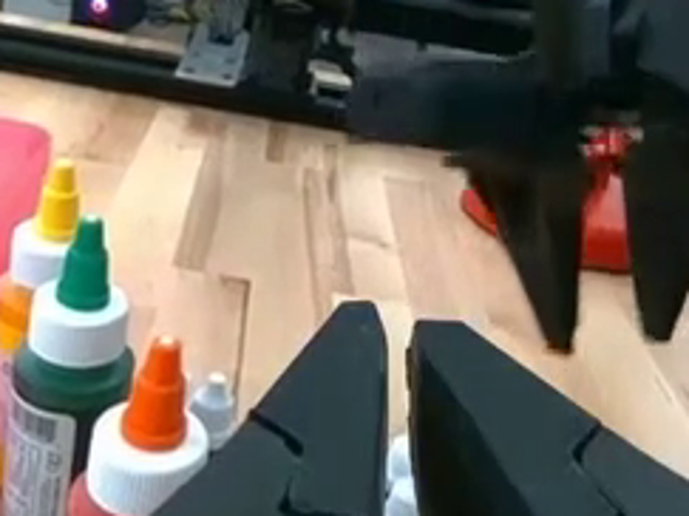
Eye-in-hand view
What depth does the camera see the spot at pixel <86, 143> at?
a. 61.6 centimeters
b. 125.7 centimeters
a. 61.6 centimeters
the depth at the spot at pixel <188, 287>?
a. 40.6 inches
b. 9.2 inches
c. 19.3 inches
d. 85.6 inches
c. 19.3 inches
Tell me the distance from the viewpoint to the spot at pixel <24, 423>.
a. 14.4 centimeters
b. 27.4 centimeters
b. 27.4 centimeters
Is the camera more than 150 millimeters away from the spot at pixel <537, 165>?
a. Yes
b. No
a. Yes
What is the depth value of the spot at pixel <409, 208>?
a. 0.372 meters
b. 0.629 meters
b. 0.629 meters
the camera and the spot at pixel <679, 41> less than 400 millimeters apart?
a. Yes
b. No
a. Yes
